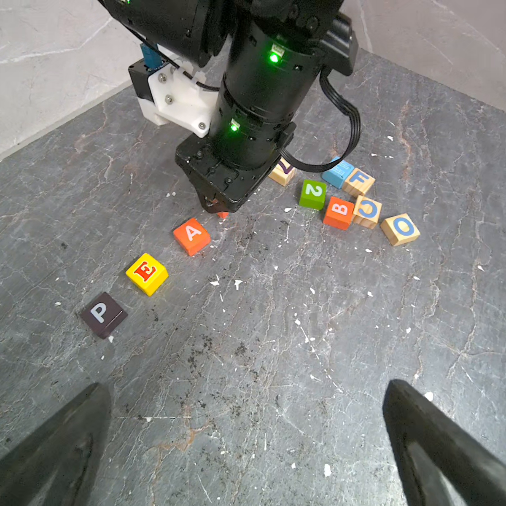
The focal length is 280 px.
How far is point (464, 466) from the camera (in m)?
0.062
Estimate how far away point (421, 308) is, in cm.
30.0
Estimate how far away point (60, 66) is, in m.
0.408
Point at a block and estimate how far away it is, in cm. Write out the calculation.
Position in the image: (192, 236)
Opposite edges: (182, 224), (202, 249)
Apparent size = sqrt((202 - 182)^2 + (249 - 224)^2) = 32 px
True size: about 3.5 cm
Depth = focal length * true size / apparent size = 280 * 3.5 / 32 = 30.6 cm
